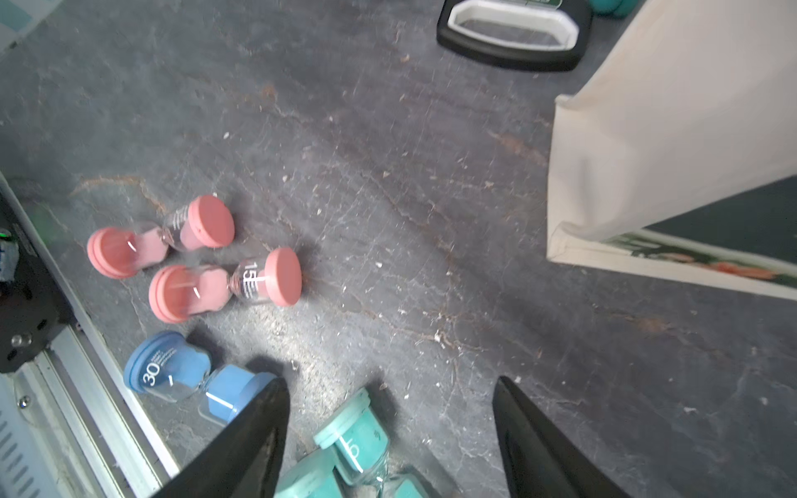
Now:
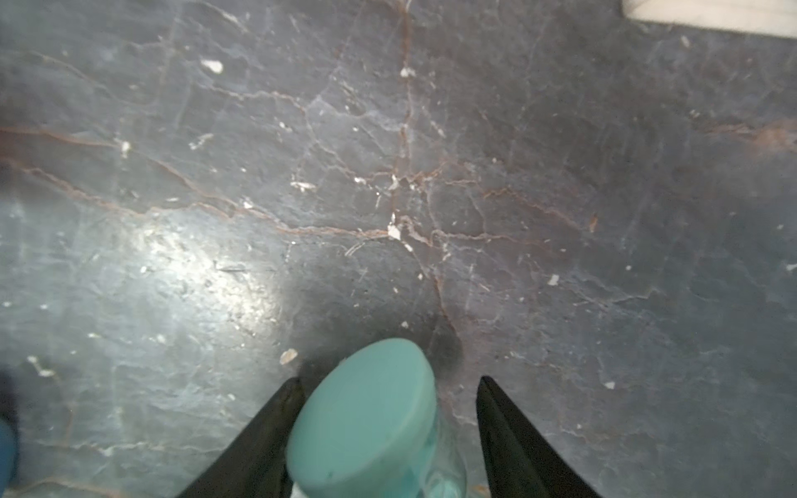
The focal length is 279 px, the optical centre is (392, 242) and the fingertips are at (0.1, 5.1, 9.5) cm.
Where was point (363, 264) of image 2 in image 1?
[422, 350]
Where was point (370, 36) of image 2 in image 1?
[436, 259]
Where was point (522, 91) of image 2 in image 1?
[499, 285]
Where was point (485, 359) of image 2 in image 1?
[478, 416]
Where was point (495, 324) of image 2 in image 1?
[484, 396]
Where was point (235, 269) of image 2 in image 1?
[370, 340]
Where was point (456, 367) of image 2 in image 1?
[462, 416]
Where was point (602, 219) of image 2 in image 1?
[545, 352]
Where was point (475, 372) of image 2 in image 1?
[472, 422]
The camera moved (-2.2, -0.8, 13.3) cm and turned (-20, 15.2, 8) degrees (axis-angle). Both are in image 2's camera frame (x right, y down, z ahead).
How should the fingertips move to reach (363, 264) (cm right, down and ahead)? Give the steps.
Match in image 1: (422, 350)
Lens distortion: small, but non-square pixels can throw off triangulation
Estimated depth ≈ 9.5 cm
Right of the camera = (x − centre x) × depth ÷ focal length = (363 − 392) × 9.5 ÷ 279 = -1.0 cm
Down from the camera = (y − centre y) × depth ÷ focal length = (264 − 242) × 9.5 ÷ 279 = 0.7 cm
Offset = (right, down, depth) − fingertips = (-1.0, 0.7, 9.5) − (0.1, 5.1, 9.5) = (-1.1, -4.4, 0.0) cm
Between the fingers? no
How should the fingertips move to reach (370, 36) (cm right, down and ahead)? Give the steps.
Match in image 1: (436, 259)
Lens distortion: small, but non-square pixels can throw off triangulation
Estimated depth ≈ 8.6 cm
Right of the camera ≈ -0.7 cm
Down from the camera ≈ -5.9 cm
Offset = (right, down, depth) − fingertips = (-0.7, -5.9, 8.6) − (0.1, 5.1, 9.5) = (-0.8, -11.0, -0.9) cm
Between the fingers? no
